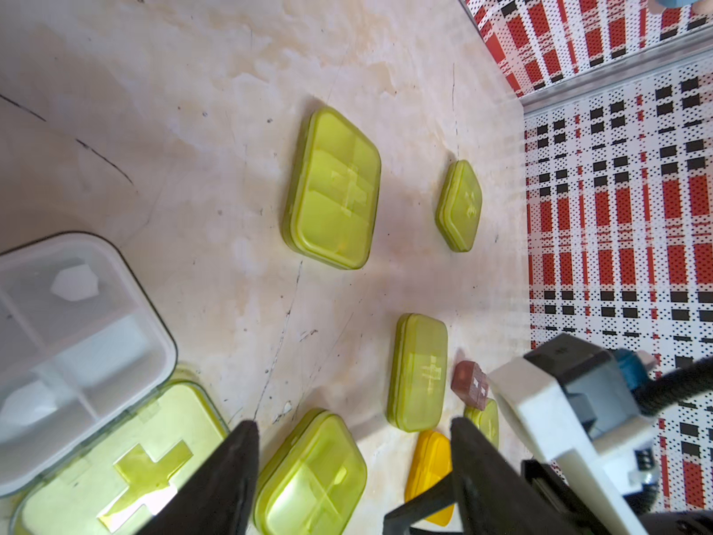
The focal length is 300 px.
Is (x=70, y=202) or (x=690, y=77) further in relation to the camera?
(x=690, y=77)

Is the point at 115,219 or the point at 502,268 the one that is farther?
the point at 502,268

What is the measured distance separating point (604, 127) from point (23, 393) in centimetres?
90.1

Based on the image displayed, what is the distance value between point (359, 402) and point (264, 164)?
183mm

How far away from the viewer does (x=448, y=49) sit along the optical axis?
1.302 feet

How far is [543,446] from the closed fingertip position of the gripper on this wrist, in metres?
0.084

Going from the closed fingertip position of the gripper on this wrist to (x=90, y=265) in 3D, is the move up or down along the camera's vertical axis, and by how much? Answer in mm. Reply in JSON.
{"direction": "up", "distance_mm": 50}

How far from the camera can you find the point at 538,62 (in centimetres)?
61.7

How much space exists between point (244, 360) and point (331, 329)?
0.069m

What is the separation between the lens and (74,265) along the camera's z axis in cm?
11.6

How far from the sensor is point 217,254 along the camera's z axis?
0.537ft

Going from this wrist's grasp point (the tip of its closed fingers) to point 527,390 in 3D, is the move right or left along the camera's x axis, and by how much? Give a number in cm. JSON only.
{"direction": "right", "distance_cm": 7.4}

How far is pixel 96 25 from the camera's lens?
12.8cm

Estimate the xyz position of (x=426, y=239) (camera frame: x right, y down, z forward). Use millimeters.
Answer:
(78, -30, 335)

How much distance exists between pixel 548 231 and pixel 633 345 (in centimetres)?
26.4

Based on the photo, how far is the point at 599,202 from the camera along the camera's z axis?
0.644 m

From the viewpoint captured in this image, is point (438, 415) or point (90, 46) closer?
point (90, 46)

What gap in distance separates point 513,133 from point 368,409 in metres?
0.590

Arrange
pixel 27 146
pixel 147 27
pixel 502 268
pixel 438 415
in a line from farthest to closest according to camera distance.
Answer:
pixel 502 268, pixel 438 415, pixel 147 27, pixel 27 146

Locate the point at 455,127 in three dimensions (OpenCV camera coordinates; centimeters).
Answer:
(13.2, -17.5, 40.2)

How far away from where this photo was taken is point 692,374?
11.8 centimetres

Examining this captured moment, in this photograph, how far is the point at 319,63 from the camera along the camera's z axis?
225 mm

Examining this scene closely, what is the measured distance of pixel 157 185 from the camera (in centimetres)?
14.3

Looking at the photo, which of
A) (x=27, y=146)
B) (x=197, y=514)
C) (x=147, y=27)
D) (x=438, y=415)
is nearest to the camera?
(x=197, y=514)

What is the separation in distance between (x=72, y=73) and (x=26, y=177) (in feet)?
0.149

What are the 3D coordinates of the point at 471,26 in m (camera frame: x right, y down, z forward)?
(0.178, -0.349, 0.463)

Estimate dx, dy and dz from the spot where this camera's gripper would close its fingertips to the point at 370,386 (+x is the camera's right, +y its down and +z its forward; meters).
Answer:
(0.014, 0.045, 0.160)
